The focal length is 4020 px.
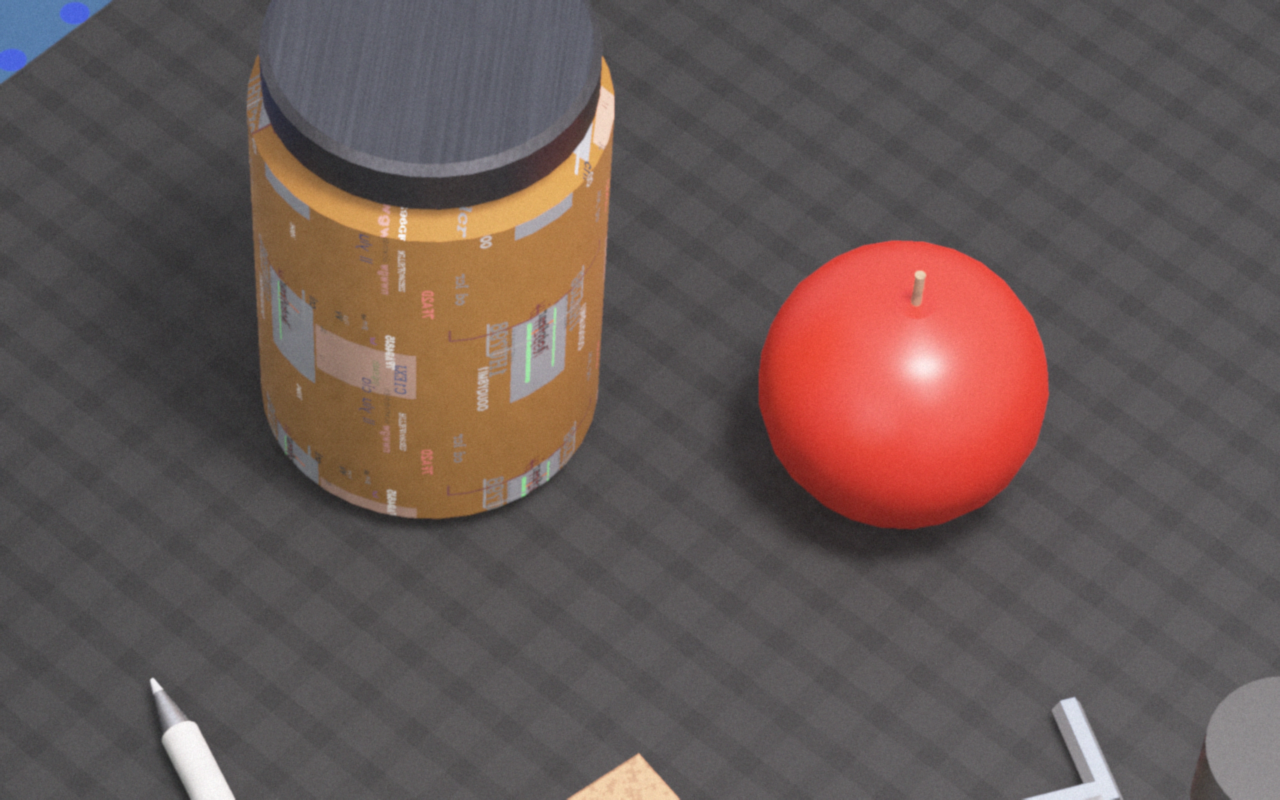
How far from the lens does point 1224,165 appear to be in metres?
1.050

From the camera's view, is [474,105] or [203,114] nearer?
[474,105]

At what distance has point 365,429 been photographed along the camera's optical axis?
940mm

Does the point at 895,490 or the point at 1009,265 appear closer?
the point at 895,490

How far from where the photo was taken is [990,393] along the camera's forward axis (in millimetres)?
934

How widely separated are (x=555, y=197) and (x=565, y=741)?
0.436ft

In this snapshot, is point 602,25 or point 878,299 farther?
point 602,25

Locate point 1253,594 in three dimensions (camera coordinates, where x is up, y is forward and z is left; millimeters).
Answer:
(-47, 969, -148)

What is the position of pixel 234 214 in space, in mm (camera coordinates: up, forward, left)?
(47, 1026, 103)

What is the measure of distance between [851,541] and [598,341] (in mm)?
78

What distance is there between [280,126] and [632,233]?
0.165 m

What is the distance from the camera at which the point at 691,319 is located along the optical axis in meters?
1.012

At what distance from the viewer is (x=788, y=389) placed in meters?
0.942

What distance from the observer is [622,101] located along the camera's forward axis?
1.054 meters

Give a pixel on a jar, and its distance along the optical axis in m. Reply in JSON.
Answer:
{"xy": [430, 243], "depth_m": 0.881}

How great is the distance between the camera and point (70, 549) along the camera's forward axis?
3.154ft

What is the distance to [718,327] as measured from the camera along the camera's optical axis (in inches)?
39.78

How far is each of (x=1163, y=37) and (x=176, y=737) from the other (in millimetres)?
340
